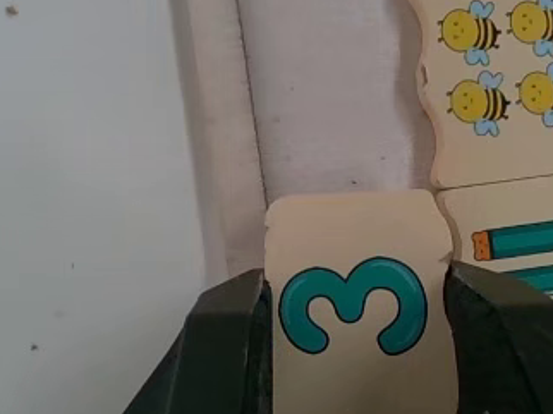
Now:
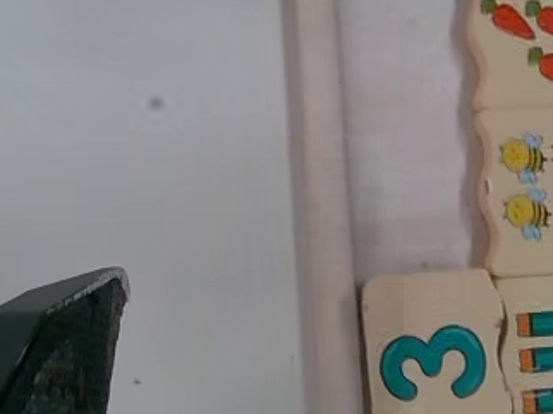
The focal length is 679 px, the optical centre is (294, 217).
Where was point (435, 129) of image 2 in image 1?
[356, 7]
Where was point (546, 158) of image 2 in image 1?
[501, 31]
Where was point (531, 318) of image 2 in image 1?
[491, 236]
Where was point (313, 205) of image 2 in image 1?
[208, 118]
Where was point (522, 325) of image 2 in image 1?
[480, 246]
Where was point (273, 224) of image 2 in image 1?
[162, 146]
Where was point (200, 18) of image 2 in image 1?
out of view
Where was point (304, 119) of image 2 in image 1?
[188, 10]
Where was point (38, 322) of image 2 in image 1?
on the gripper
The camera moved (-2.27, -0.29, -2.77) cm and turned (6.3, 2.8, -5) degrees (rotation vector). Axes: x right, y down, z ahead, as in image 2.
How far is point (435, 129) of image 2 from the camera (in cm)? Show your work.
Match in image 1: (356, 7)
Lens distortion: small
Without the rotation = (356, 7) rotated by (-6.3, -2.8, 5) degrees = (336, 91)
Shift in x = 336 - 435 = -99 px
Pixels from centre = 336 - 294 = 42 px
Depth = (focal length * move right - pixels from centre * move ahead) / shift = (679 * (-2.27) - 42 * (-2.77)) / (-99) = (-1541.33 - (-116.34)) / (-99) = -1424.99 / (-99) = 14.4 cm
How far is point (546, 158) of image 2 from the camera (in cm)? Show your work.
Match in image 1: (501, 31)
Lens distortion: small
Without the rotation = (501, 31) rotated by (-6.3, -2.8, 5) degrees = (473, 128)
Shift in x = 473 - 546 = -73 px
Pixels from centre = 473 - 294 = 179 px
Depth = (focal length * move right - pixels from centre * move ahead) / shift = (679 * (-2.27) - 179 * (-2.77)) / (-73) = (-1541.33 - (-495.83)) / (-73) = -1045.5 / (-73) = 14.3 cm
